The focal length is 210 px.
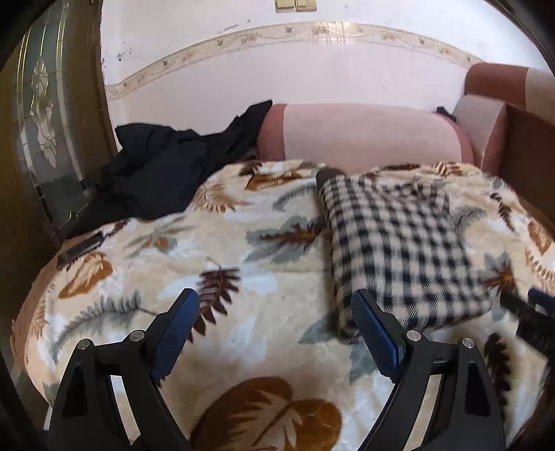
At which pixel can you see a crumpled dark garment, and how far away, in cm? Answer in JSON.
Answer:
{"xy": [166, 170], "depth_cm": 45.7}

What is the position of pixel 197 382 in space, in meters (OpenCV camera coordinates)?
(-0.078, 0.148, 0.161)

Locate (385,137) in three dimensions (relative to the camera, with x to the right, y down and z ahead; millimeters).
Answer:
(342, -298, 557)

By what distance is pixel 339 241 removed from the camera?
0.853 feet

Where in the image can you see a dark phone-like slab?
[79, 248]

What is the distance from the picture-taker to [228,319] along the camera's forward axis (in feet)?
0.760

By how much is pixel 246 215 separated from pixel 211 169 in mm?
223

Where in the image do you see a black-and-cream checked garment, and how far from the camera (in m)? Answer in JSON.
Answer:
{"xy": [402, 250], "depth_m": 0.222}

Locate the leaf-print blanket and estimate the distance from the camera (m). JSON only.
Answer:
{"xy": [243, 263], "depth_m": 0.311}

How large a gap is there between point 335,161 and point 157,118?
36.01 inches

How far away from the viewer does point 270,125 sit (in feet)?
2.053

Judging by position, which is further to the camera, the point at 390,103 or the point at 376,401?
the point at 390,103

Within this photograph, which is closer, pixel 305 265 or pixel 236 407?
pixel 236 407

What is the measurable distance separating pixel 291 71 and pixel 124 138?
687 mm

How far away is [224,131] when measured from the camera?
67.0 cm

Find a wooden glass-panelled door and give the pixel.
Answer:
[42, 132]

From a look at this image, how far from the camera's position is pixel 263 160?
2.168ft

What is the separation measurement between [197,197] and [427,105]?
3.368 ft

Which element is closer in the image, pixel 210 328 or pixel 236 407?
pixel 236 407

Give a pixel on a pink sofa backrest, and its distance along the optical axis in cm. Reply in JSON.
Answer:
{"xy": [360, 135], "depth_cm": 57.1}

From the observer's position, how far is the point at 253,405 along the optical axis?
144 millimetres

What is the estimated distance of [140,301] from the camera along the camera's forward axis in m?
0.238

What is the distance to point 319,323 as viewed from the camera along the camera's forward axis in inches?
8.60
